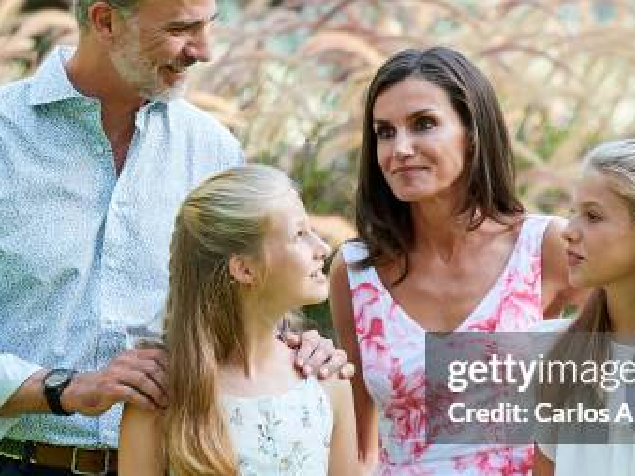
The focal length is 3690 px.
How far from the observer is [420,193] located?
26.5 ft

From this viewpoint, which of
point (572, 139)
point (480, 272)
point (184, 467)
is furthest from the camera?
point (572, 139)

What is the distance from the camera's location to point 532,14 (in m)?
15.9

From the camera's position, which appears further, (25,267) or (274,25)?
(274,25)

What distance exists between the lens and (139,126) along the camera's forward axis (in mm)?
7584

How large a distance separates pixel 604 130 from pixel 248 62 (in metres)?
1.65

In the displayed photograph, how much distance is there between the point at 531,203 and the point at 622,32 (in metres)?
1.37

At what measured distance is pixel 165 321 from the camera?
7261 mm

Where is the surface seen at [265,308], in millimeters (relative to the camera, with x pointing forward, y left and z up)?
(7347, 104, -140)

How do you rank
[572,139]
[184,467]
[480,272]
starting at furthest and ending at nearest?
[572,139] > [480,272] > [184,467]

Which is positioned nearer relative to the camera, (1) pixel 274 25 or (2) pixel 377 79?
(2) pixel 377 79

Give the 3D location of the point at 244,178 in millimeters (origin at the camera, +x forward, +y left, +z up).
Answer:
(7290, 144, 116)

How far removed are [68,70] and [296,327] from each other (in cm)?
78

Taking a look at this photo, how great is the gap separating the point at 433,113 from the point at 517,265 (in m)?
0.40

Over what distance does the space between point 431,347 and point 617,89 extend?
724 centimetres

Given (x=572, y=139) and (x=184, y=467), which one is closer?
(x=184, y=467)

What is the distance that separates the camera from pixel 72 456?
732 cm

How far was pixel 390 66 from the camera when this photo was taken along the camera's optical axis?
27.4ft

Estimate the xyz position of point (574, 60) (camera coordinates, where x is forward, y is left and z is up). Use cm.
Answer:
(1537, -107, 74)

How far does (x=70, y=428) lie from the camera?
23.9 feet

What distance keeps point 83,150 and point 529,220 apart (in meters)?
1.33

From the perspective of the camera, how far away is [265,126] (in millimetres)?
12815

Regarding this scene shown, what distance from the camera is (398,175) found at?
8087mm
